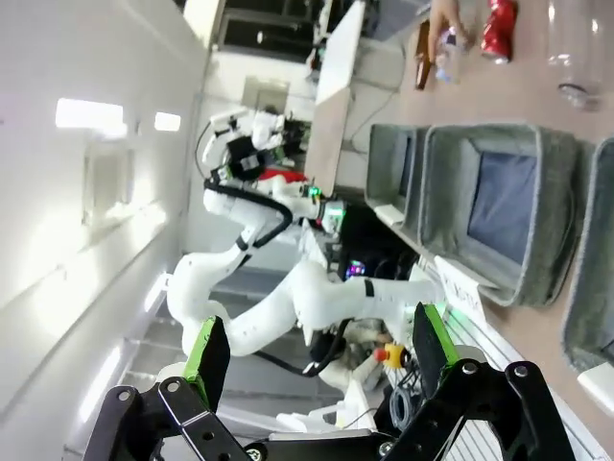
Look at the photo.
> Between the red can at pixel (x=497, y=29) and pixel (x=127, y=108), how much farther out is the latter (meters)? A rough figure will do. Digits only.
2.4
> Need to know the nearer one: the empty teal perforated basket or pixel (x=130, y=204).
no empty teal perforated basket in this image
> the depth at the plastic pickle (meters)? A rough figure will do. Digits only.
no plastic pickle in view
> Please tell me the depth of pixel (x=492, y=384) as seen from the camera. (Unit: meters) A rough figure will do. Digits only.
0.1
